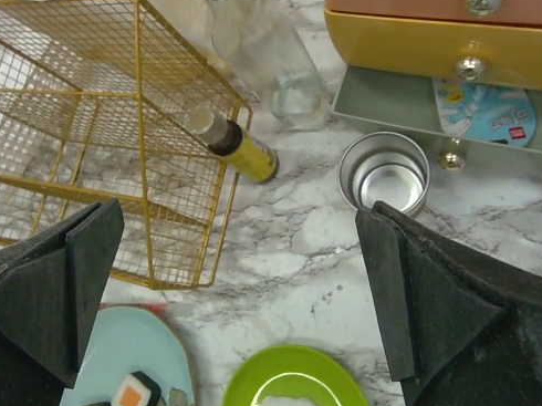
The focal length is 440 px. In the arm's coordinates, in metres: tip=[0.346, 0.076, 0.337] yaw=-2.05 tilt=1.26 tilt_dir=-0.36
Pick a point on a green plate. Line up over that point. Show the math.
Green plate: at (295, 372)
Where the gripper would land: (372, 282)
Offset right in the picture ≈ -0.081 m
Offset up in the picture ≈ -0.081 m
Picture right, in the arm's axes = (cos(yaw), sin(yaw)) = (cos(-2.05), sin(-2.05)) = (-0.461, -0.887)
Picture up, in the arm's axes = (-sin(yaw), cos(yaw)) = (0.887, -0.461)
Move = offset right × picture right + offset up × picture up = -0.081 × (-0.461, -0.887) + (-0.081) × (0.887, -0.461) = (-0.035, 0.109) m
Goal = tip + move = (0.346, 0.076) + (-0.035, 0.109) = (0.311, 0.185) m
Distance to move = √((-0.035)² + 0.109²) = 0.114 m
Lined up before moving (within 0.02 m)? 0.114 ≥ 0.02, so no
